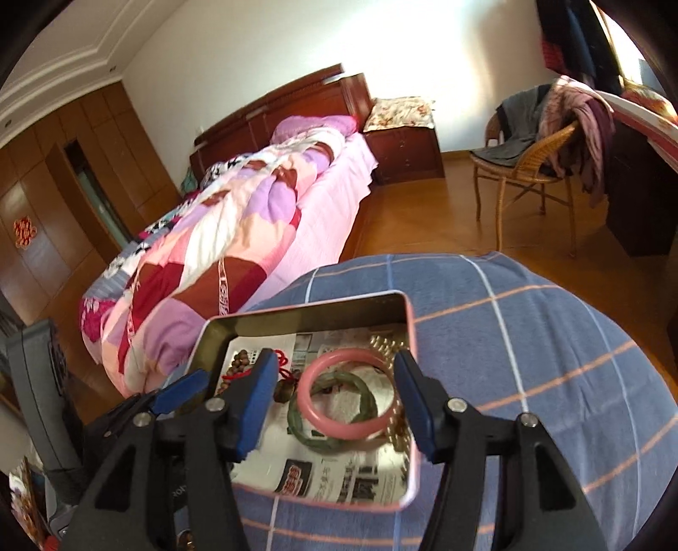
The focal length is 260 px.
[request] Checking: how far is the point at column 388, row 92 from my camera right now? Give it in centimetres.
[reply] I'd estimate 161.3cm.
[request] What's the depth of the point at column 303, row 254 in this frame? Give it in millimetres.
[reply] Looks like 867mm.
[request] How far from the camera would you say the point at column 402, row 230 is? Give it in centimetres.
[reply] It's roughly 141.6cm from the lens.
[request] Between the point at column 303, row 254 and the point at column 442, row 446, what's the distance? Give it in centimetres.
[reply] It comes to 83.1cm.
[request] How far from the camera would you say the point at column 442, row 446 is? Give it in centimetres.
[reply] That's 6.2cm.
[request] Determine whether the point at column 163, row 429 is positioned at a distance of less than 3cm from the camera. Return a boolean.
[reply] false
